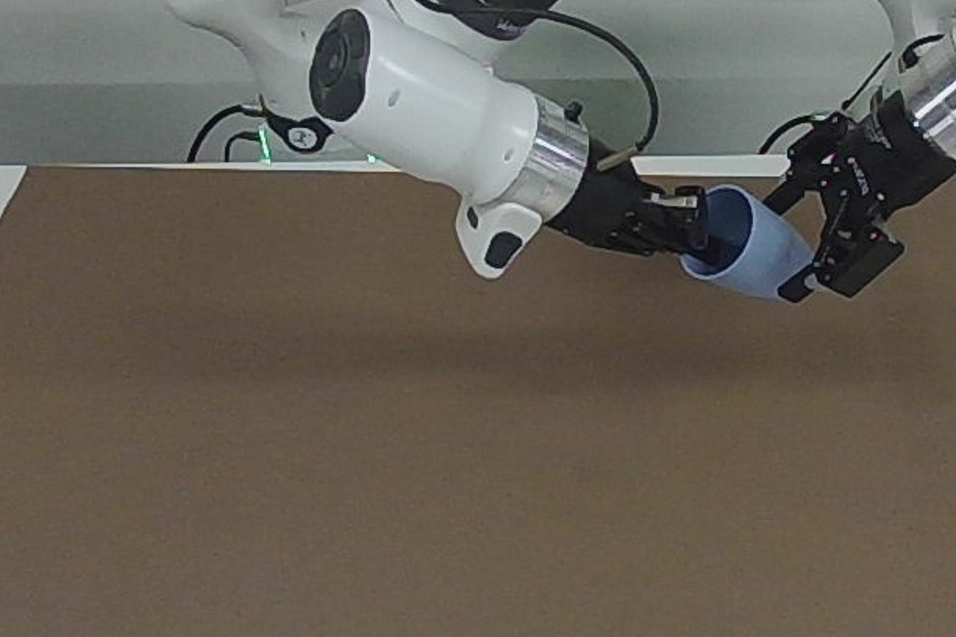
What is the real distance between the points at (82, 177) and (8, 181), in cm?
8.9
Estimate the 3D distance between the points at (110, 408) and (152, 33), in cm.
103.6
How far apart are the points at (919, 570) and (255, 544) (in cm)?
64.7
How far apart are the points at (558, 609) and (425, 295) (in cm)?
41.6
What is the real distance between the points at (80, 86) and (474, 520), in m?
1.432
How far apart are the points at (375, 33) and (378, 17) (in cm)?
1.6
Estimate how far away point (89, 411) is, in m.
1.019
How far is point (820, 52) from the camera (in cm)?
185.3
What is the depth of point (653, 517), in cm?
96.2
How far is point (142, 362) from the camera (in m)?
1.055
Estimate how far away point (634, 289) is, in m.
1.133
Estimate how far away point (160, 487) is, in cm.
96.9
